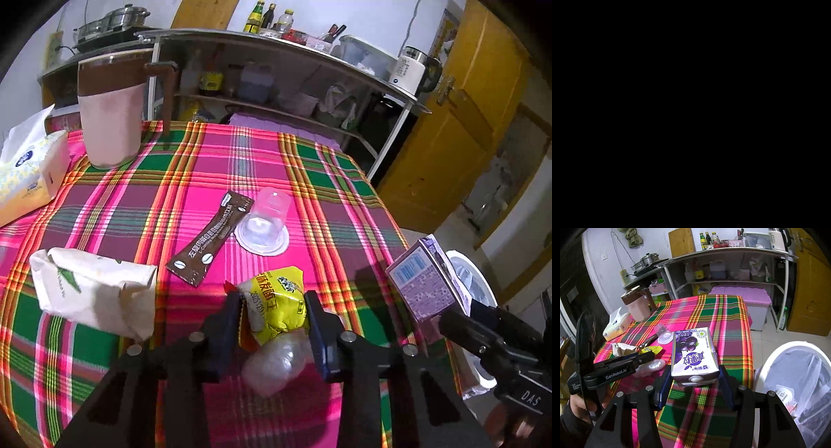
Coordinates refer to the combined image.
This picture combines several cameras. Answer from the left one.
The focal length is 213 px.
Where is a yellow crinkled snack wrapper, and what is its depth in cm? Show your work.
Location: (276, 303)
Edge pixels: (246, 314), (304, 297)
Size in pixels = sqrt((304 - 246)^2 + (314 - 297)^2) = 60 px
True size ≈ 3.2 cm
Distance = focal length * true size / size in pixels = 213 * 3.2 / 60 = 11.4 cm
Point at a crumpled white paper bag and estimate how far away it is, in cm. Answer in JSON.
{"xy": [97, 293], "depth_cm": 8.9}
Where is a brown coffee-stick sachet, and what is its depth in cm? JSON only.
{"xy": [210, 238], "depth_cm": 15.2}
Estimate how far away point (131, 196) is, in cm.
16.6
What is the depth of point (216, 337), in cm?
7.9
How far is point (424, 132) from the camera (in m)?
0.71
